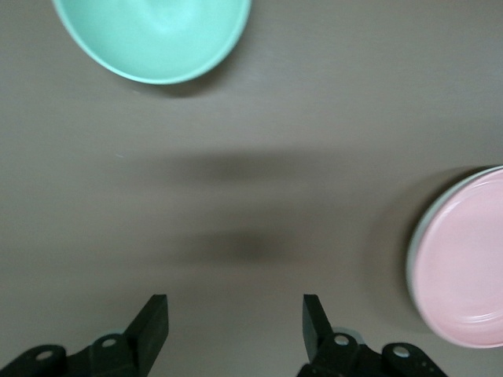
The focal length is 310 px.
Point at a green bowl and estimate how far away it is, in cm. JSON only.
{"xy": [158, 35], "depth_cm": 25.2}
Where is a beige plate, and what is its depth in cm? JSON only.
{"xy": [464, 259], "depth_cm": 32.8}
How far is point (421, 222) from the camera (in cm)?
31.2
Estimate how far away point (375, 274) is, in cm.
33.4
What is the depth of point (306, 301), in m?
0.15
